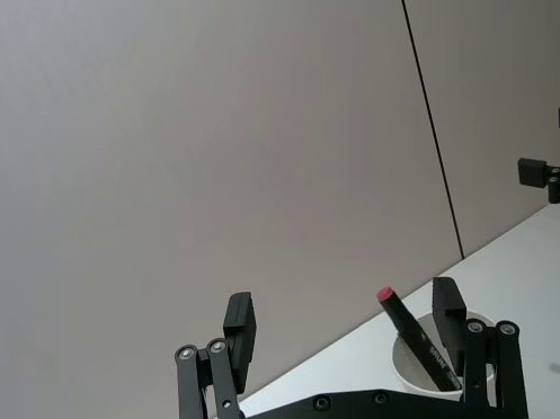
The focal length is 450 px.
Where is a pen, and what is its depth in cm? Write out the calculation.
Position in the image: (419, 338)
Edges: (380, 290), (452, 391)
Span in pixels = √((452 - 380)² + (391 - 290)²) = 124 px
Physical span ≈ 9.5 cm
Distance from the camera = focal length × physical span / span in pixels = 450 × 9.5 / 124 = 34.5 cm
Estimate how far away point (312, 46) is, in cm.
51.3
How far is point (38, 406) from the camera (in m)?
0.445
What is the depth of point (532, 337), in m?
0.478
